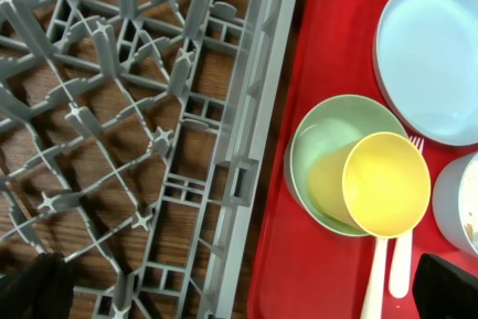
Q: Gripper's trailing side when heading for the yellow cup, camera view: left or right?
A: left
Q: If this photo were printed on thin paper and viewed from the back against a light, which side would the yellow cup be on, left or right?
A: left
